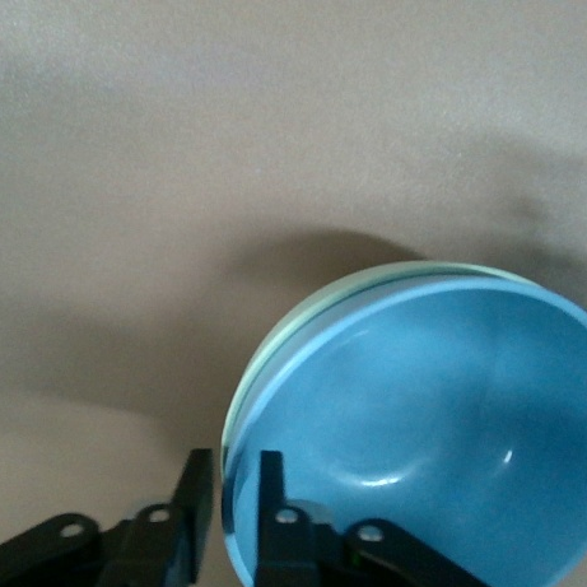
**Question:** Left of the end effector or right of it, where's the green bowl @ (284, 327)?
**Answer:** right

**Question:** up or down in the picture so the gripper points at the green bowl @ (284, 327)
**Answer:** up

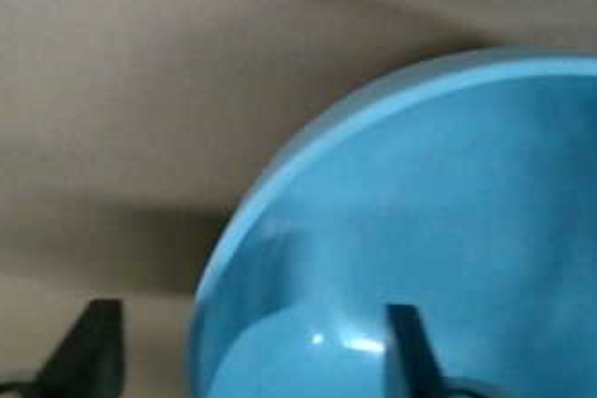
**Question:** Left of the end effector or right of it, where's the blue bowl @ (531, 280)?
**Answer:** right

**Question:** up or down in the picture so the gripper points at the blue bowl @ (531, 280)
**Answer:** up

